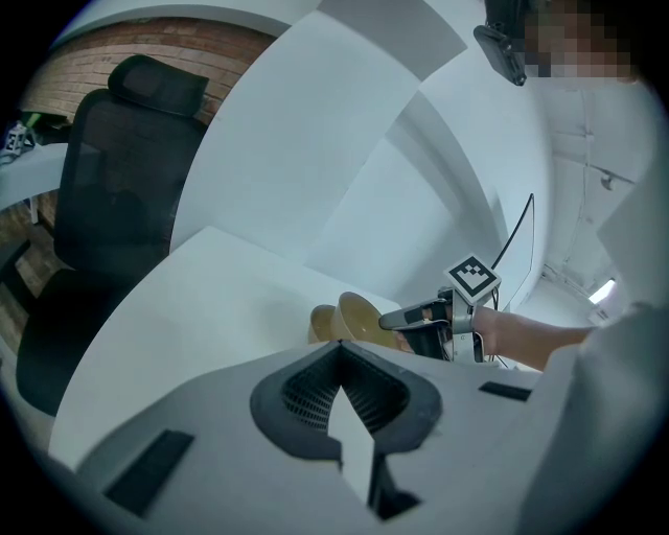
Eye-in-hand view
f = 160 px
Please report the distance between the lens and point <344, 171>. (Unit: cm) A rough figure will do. Depth: 39 centimetres.
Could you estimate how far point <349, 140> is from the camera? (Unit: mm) That's 355 millimetres.
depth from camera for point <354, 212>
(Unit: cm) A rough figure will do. 63 centimetres from the camera.
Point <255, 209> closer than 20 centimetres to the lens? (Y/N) N
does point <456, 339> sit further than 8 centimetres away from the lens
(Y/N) Y
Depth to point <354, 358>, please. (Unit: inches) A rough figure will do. 3 inches, roughly.
